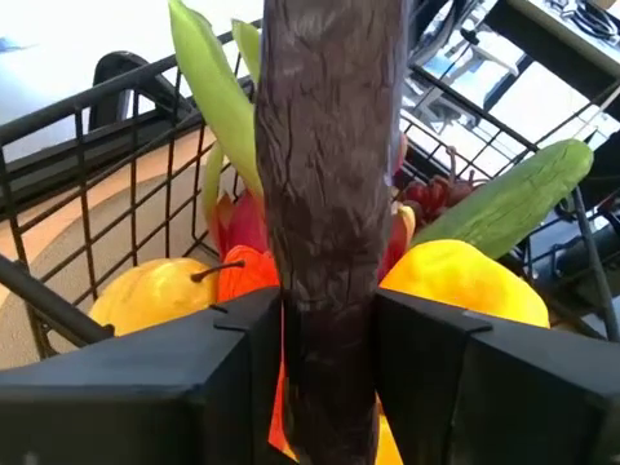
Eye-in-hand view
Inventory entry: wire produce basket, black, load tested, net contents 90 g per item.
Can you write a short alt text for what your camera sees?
A robot's black gripper holds a long dark object above a wire basket of colorful produce.

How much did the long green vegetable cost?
I can't tell its price from the photo.

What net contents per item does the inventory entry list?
90 g

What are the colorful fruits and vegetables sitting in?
They are sitting in a black wire basket.

In this picture, how far from the camera is the cucumber at (x=518, y=195)? Measure in centimeters. Round it. Leave out the unit.
26

